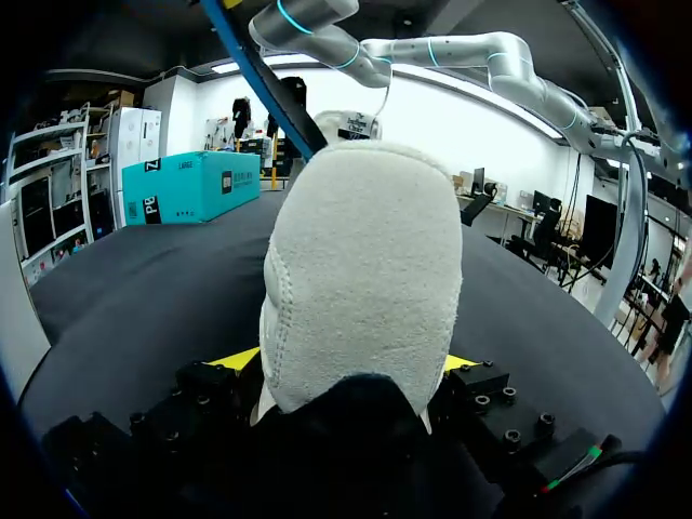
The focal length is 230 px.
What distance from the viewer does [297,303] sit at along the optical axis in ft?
0.205

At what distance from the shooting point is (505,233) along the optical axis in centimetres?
342.9

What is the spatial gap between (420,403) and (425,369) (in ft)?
0.051

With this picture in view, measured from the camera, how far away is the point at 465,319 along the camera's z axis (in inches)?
7.44

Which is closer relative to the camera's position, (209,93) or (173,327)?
(173,327)

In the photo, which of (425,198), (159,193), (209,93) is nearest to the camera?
(425,198)

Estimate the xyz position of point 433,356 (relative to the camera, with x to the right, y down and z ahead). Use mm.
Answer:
(27, 28, 62)

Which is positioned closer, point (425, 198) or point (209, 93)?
point (425, 198)

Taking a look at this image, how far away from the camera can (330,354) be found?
6.2 centimetres

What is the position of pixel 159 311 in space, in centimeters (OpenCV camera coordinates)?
(-16.6, 4.2, 15.3)

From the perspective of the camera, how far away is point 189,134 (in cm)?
258.3

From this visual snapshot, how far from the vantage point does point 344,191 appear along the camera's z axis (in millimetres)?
60

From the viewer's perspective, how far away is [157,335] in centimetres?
12.8

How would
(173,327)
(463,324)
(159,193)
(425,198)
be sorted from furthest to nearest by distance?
1. (159,193)
2. (463,324)
3. (173,327)
4. (425,198)

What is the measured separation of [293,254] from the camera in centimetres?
6.3

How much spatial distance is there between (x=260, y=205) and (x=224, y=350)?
0.547 metres

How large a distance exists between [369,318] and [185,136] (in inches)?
159.20

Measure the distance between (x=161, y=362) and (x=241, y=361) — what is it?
0.282ft

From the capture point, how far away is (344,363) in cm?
6.2

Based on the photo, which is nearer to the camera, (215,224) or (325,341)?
(325,341)

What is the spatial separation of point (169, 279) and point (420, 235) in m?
0.263

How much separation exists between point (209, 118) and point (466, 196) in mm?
4132

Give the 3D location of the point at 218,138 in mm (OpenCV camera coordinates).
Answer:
(-1936, -1957, 2757)
